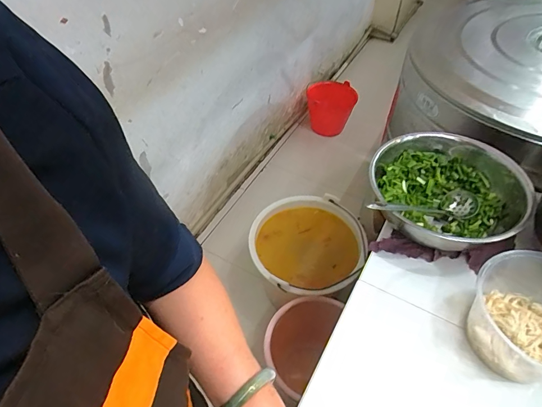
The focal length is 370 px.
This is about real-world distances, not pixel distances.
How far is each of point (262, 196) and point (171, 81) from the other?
93.8 centimetres

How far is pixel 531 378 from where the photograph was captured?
1.680ft

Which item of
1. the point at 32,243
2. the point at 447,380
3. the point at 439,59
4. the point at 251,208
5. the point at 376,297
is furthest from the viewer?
the point at 251,208

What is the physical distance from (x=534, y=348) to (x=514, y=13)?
0.876 metres

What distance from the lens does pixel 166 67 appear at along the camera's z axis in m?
1.039

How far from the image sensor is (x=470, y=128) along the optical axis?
78.7 cm

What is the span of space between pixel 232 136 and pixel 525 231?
3.716 ft

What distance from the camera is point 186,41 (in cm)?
108.2

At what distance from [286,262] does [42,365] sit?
1.080m

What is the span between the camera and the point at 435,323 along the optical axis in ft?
1.908

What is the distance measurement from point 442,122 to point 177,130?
0.755 m

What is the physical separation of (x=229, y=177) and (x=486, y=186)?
1.171m

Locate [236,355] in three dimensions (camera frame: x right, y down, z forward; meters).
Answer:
(-0.034, 0.148, 0.358)

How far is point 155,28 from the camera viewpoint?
0.950 metres

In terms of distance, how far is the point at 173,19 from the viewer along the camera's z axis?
3.314 ft

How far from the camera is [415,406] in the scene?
0.548m

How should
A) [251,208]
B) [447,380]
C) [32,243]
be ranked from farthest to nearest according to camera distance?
[251,208] → [447,380] → [32,243]

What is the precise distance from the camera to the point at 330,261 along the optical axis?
4.023 ft

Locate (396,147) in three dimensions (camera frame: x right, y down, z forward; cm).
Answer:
(25.0, -11.2, 75.1)

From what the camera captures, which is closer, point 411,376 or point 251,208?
point 411,376

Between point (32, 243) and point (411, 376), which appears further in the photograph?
point (411, 376)

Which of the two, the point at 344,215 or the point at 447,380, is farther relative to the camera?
the point at 344,215

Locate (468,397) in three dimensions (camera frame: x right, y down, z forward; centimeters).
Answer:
(27.3, 26.8, 52.6)
